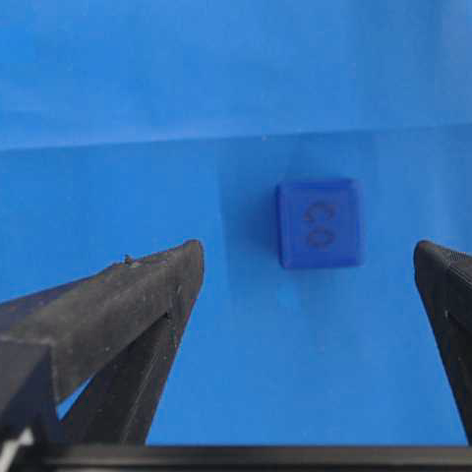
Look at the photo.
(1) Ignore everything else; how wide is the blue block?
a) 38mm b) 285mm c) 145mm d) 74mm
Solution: a) 38mm
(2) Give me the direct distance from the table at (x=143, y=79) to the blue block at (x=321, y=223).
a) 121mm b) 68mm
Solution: a) 121mm
